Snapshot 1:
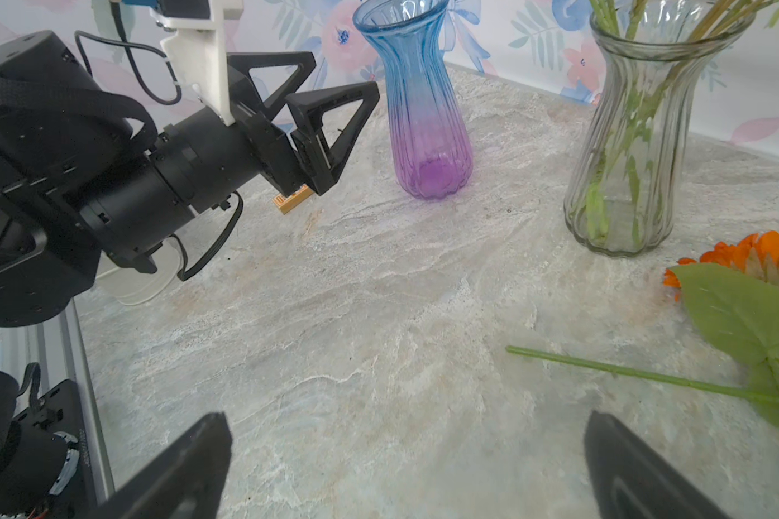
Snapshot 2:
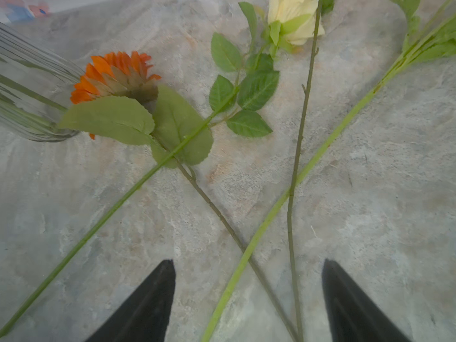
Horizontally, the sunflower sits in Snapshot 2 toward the left.
